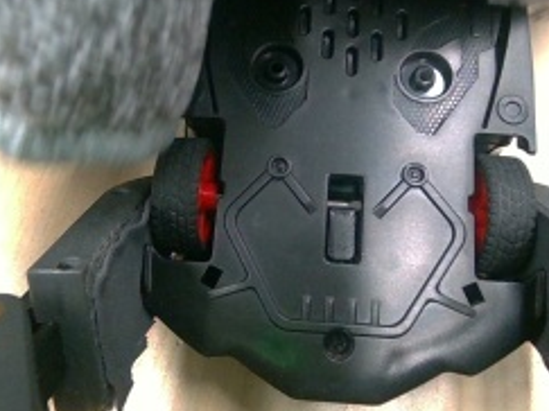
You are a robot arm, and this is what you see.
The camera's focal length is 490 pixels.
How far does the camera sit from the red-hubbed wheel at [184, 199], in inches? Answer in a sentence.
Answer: The range from the camera to the red-hubbed wheel at [184, 199] is 3.2 in.
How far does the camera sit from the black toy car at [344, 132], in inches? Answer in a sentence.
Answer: The range from the camera to the black toy car at [344, 132] is 3.3 in.
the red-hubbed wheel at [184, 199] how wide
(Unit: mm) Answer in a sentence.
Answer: The span of the red-hubbed wheel at [184, 199] from edge to edge is 11 mm.
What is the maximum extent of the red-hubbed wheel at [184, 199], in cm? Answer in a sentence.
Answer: The maximum extent of the red-hubbed wheel at [184, 199] is roughly 2.1 cm.
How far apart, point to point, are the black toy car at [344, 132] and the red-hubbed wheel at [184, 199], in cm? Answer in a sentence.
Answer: Measured in 3D, the distance from the black toy car at [344, 132] to the red-hubbed wheel at [184, 199] is 2.9 cm.
